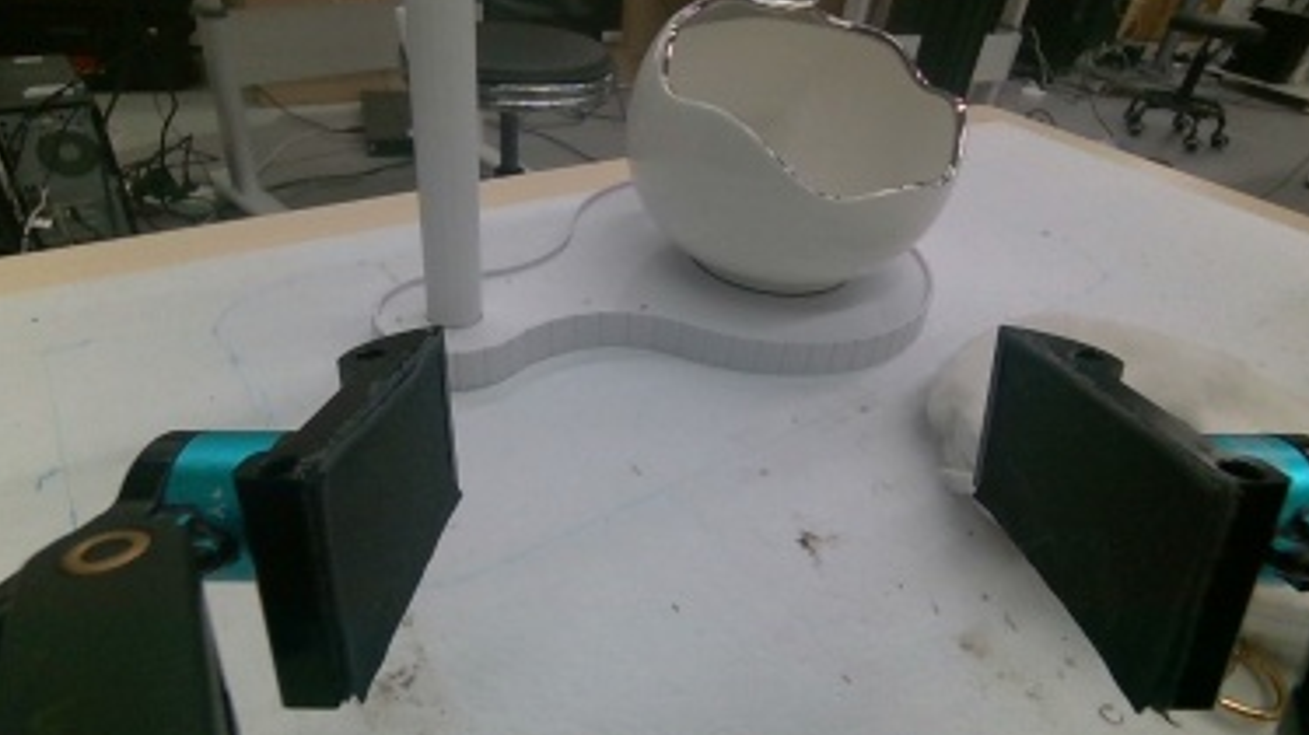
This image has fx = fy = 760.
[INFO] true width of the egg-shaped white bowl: 12.3 cm.
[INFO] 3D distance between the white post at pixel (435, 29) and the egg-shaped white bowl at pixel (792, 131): 18.9 cm.
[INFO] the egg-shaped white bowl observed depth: 35.5 cm.
